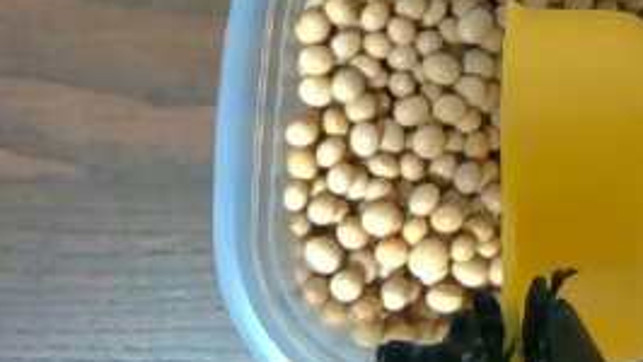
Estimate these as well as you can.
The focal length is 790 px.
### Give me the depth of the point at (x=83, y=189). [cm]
23.2

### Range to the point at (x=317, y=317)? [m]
0.162

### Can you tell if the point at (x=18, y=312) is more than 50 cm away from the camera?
Nope.

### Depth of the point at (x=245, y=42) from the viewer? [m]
0.152

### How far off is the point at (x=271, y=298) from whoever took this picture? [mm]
156

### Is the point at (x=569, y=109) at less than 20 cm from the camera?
Yep.

